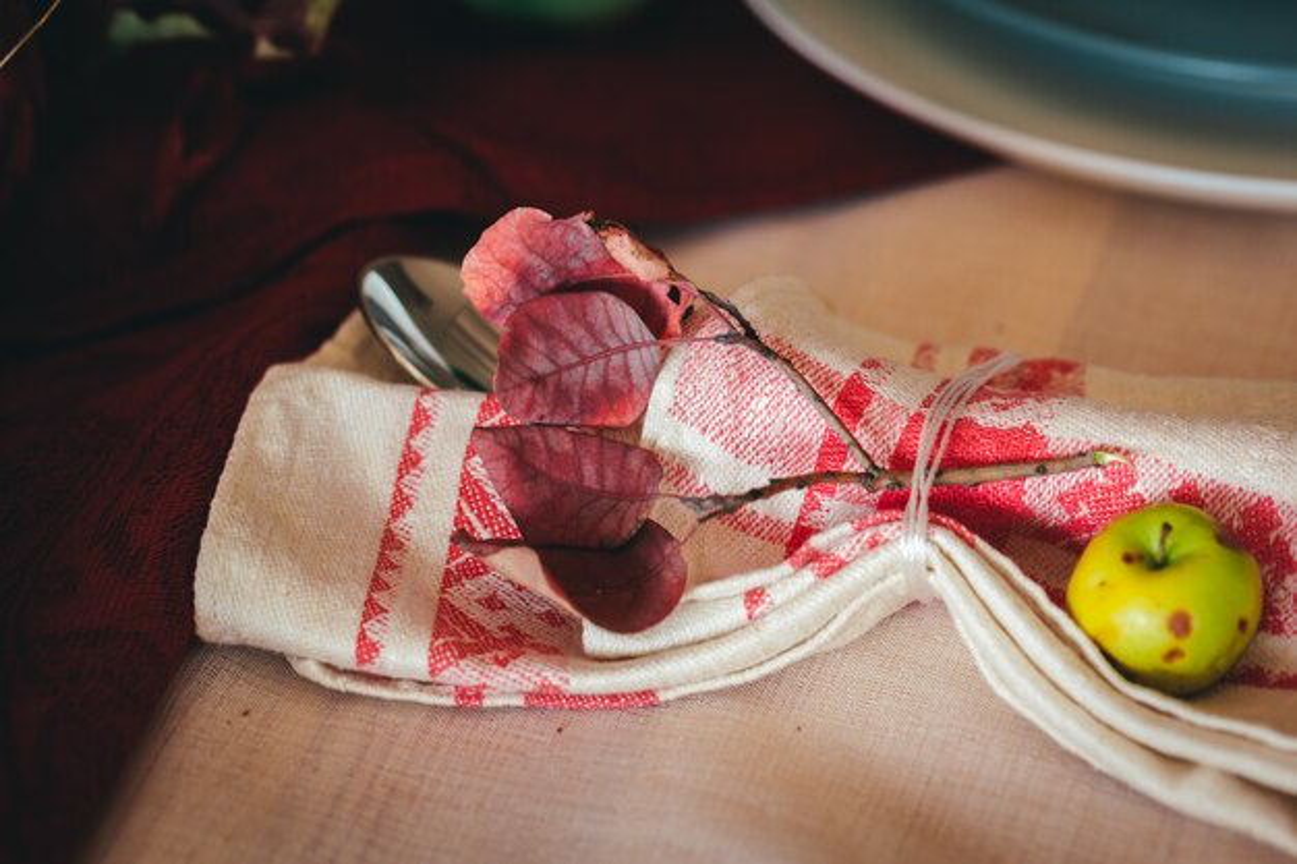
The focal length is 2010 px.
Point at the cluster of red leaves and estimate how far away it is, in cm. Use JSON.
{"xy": [564, 407], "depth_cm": 44.4}
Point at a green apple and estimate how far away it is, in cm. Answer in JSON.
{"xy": [1167, 597], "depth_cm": 40.7}
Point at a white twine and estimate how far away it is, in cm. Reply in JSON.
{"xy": [933, 458], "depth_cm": 44.7}
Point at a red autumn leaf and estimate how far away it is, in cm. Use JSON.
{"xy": [599, 577], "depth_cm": 42.8}
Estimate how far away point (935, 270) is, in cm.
58.0
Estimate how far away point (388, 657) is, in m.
0.44
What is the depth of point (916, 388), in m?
0.46
